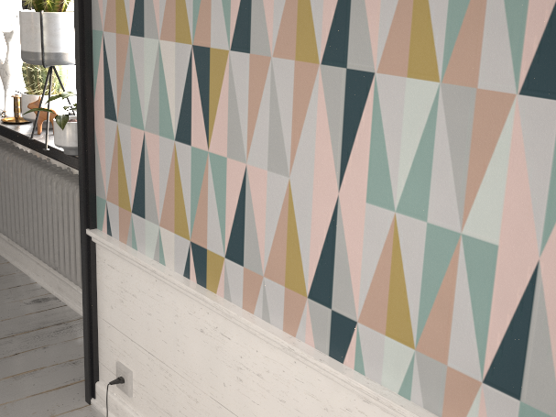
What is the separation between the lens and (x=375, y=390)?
1.57m

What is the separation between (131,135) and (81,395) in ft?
3.20

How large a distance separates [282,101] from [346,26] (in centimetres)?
24

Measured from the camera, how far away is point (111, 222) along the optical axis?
2.39 metres

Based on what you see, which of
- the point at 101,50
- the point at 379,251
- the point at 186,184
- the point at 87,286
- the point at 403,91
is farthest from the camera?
the point at 87,286

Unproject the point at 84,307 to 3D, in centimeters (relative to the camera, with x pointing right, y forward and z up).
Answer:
(-61, 254, -31)

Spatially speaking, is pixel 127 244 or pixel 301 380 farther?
pixel 127 244

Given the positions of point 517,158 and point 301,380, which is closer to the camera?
point 517,158

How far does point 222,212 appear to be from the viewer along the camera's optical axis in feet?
6.33

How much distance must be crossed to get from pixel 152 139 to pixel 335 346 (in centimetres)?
79

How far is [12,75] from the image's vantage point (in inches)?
120

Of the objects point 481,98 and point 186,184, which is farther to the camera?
point 186,184

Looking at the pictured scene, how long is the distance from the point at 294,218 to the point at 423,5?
0.55 m

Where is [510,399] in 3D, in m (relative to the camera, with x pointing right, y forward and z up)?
(0.38, 1.35, -0.31)

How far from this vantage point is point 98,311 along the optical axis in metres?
2.53

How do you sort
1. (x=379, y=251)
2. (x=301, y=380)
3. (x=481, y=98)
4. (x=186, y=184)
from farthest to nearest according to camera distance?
(x=186, y=184), (x=301, y=380), (x=379, y=251), (x=481, y=98)

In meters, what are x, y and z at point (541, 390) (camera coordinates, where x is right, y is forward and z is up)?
(0.42, 1.30, -0.29)

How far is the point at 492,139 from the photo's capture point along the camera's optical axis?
4.29ft

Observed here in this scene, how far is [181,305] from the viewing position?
2.13m

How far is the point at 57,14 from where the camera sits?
2492 mm

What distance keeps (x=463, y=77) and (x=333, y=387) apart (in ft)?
2.35

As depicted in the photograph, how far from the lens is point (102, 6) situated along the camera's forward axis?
2239 mm

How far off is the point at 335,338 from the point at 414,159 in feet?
1.46
